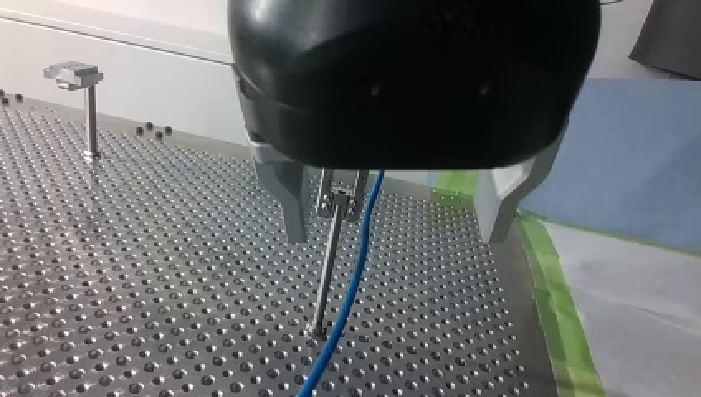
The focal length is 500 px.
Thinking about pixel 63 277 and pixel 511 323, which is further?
pixel 511 323

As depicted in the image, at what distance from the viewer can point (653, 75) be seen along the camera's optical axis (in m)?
1.255

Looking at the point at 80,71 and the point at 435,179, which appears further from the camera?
the point at 435,179

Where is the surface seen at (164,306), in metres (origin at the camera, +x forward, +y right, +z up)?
(0.405, -0.154, -0.075)

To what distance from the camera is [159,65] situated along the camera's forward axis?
3.921 ft

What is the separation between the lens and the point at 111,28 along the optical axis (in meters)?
1.196

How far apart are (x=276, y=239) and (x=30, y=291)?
225 mm

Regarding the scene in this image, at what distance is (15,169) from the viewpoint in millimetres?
571

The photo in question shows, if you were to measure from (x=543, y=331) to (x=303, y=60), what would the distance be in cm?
45.4

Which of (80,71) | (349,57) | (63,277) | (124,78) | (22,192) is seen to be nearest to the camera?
(349,57)

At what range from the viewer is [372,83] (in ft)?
0.269

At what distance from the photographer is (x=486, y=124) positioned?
0.292 ft

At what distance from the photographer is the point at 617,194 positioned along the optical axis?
905 mm

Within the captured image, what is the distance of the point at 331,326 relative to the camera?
16.59 inches

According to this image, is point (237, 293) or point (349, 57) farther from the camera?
point (237, 293)

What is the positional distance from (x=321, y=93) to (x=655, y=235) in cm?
91.2

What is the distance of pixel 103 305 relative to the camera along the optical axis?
1.289 ft

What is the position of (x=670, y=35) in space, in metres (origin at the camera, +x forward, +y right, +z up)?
(1.136, 0.710, 0.403)

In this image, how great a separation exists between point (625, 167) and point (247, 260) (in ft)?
2.494

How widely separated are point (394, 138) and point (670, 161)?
1010mm

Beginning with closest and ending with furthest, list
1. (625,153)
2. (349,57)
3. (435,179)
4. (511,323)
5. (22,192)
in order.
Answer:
(349,57) < (511,323) < (22,192) < (435,179) < (625,153)

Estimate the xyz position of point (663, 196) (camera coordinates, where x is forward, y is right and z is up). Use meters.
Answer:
(0.889, 0.542, 0.032)

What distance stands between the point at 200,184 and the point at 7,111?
0.339m
